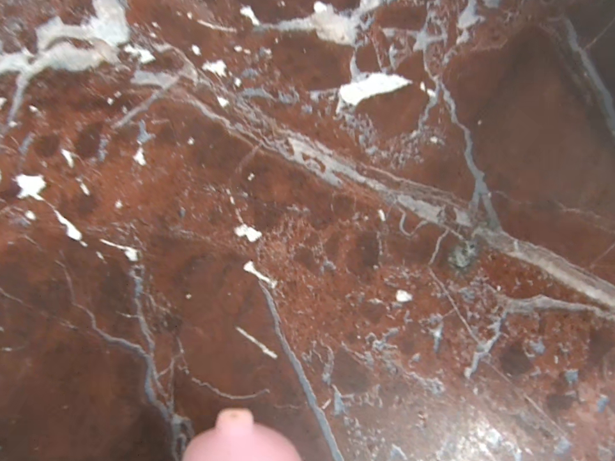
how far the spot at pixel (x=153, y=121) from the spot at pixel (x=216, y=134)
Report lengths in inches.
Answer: 1.0 in
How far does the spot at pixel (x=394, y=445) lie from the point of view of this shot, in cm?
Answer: 12.9 cm
